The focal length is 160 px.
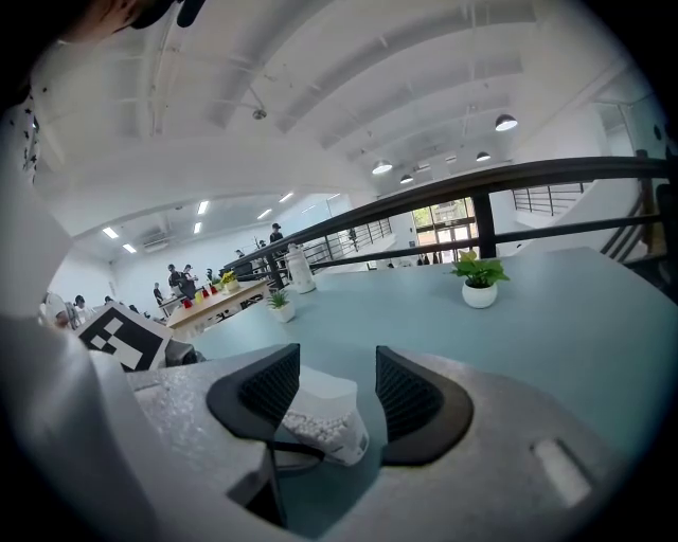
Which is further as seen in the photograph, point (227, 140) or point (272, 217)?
point (272, 217)

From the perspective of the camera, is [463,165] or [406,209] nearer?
[406,209]

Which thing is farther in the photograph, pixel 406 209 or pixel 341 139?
pixel 341 139

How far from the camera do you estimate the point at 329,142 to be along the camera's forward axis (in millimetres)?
4009

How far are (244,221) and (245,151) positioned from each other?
379.1 cm

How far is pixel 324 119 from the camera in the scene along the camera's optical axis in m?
3.061

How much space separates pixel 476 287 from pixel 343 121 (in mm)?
4852

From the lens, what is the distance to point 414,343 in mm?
217

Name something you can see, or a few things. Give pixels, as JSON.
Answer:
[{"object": "lid", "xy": [317, 390]}]

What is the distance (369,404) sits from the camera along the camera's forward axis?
148 millimetres

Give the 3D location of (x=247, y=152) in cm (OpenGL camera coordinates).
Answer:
(-190.7, 246.0, -271.0)

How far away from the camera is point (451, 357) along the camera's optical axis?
167 millimetres

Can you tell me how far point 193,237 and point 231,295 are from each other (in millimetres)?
6321

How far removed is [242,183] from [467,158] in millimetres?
7059

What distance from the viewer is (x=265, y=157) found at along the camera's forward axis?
301.4 centimetres

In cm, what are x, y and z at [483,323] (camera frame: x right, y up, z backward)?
(22.7, -8.5, -19.1)

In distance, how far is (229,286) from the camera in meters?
1.269

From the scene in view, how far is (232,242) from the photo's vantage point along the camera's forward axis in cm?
585.7
